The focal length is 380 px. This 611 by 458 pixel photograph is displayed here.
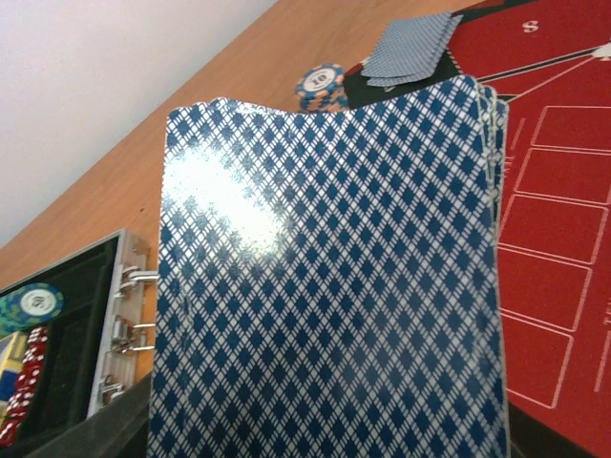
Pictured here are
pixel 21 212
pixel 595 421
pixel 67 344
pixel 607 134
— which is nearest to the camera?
pixel 595 421

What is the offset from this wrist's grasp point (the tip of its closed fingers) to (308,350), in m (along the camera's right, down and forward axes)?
(0.000, -0.015, -0.034)

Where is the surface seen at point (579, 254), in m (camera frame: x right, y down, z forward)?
(0.142, 0.012, 0.190)

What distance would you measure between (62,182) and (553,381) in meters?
0.585

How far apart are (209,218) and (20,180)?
552 millimetres

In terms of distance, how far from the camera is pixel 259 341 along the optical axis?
0.204 ft

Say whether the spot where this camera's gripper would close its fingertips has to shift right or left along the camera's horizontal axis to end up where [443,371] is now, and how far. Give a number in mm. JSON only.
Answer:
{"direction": "right", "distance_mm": 20}

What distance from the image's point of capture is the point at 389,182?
63 millimetres

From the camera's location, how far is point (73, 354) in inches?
12.22

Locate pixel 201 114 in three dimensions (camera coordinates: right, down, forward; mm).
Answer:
(-19, -22, 71)

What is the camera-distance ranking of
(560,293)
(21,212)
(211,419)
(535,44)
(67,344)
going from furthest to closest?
(21,212) → (67,344) → (535,44) → (560,293) → (211,419)

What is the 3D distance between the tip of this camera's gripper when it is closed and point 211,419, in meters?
0.038

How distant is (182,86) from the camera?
20.70 inches

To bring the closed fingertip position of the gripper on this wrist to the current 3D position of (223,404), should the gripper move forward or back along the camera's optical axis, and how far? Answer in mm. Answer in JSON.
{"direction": "back", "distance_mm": 34}

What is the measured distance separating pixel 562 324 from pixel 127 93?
1.790ft

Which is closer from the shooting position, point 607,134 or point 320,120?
point 320,120

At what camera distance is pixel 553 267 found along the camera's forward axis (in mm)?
192

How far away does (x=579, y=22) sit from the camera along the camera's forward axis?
0.894 ft

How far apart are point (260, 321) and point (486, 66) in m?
0.308

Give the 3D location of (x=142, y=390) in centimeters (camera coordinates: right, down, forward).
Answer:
(-2.9, 2.9, 6.8)

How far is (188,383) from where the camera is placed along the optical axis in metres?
0.062

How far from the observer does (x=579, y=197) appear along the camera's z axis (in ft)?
0.673

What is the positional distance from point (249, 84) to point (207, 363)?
1.417ft

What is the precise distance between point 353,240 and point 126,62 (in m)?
0.538

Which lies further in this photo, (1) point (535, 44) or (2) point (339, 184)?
(1) point (535, 44)

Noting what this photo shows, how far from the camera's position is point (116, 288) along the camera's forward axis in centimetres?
29.0

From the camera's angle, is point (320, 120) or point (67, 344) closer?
point (320, 120)
